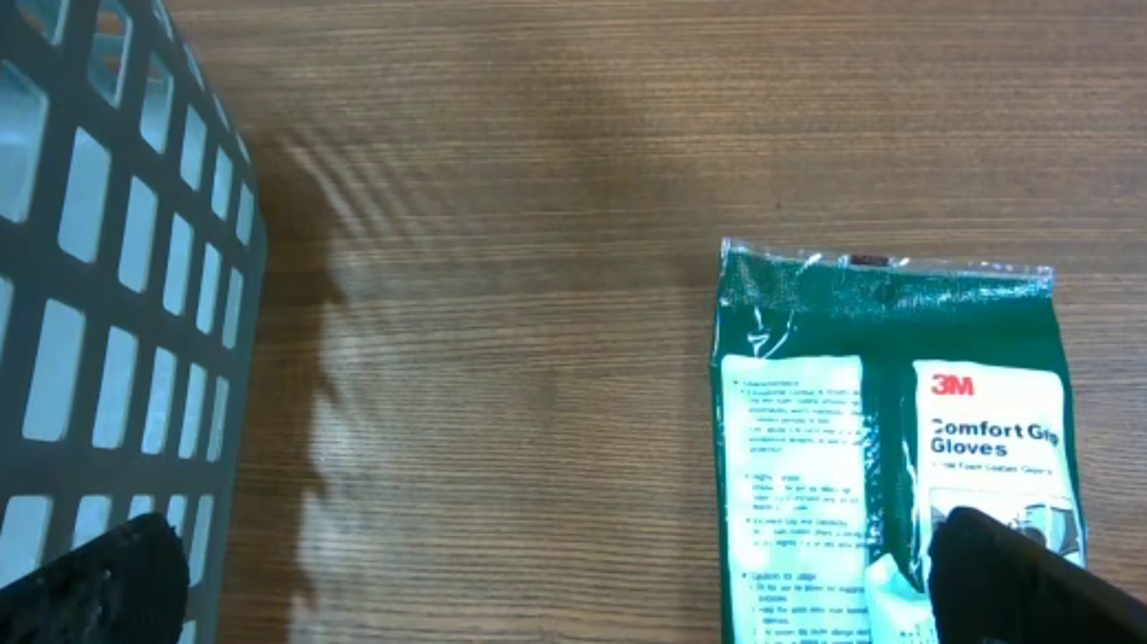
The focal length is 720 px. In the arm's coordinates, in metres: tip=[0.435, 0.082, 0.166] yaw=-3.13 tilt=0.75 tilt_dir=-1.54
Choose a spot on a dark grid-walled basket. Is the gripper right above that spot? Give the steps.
Dark grid-walled basket: at (60, 245)
Where the gripper would land: (565, 527)
Gap right in the image: about -0.100 m
Gap up in the image: about 0.056 m
Image right, in the arm's axes = (cos(yaw), sin(yaw)) = (cos(-3.13), sin(-3.13)) = (-1.000, -0.012)
Image up, in the arm's axes = (-sin(yaw), cos(yaw)) = (0.012, -1.000)
Move = gap right * image right + gap up * image up = -0.100 * (-1.000, -0.012) + 0.056 * (0.012, -1.000) = (0.101, -0.055) m
Target = tip + move = (0.435, 0.082) + (0.101, -0.055) = (0.536, 0.027) m
Distance to move = sqrt(0.101^2 + (-0.055)^2) = 0.115 m
Lined up (within 0.02 m)? 0.115 >= 0.02, so no
